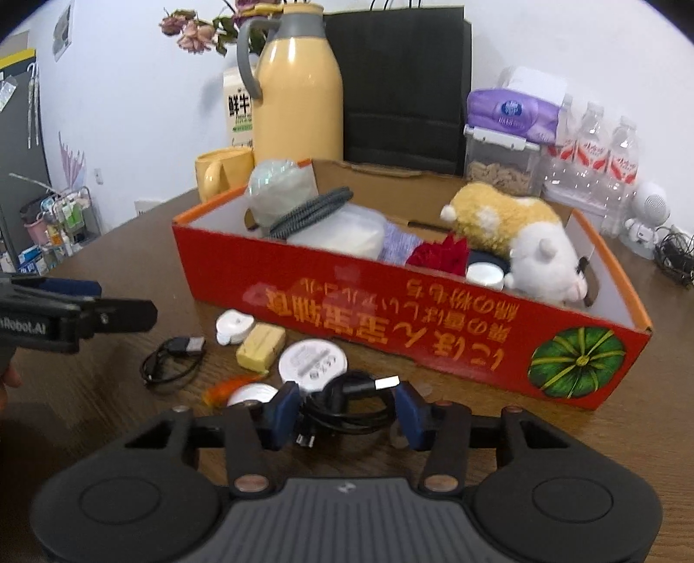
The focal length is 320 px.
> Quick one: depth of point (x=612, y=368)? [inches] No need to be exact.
5 in
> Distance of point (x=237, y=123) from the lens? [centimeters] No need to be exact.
49 cm
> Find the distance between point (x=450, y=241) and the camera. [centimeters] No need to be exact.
21 cm
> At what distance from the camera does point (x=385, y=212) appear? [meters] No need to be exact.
0.38 m
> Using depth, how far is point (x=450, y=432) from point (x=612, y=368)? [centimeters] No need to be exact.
14 cm
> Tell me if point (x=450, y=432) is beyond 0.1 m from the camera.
no
